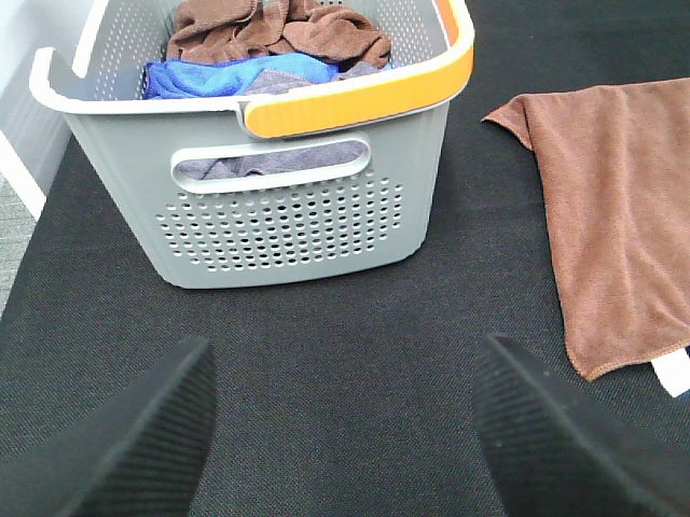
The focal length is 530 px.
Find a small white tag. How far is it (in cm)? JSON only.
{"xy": [672, 366], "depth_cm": 37.4}
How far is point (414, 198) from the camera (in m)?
0.38
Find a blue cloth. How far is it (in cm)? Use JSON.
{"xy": [174, 78], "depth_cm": 49.0}
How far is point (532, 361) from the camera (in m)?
0.10
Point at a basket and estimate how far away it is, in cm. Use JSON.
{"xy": [353, 215], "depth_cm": 38.0}
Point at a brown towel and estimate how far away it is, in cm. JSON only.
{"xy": [609, 145], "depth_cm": 51.8}
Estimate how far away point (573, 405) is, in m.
0.09
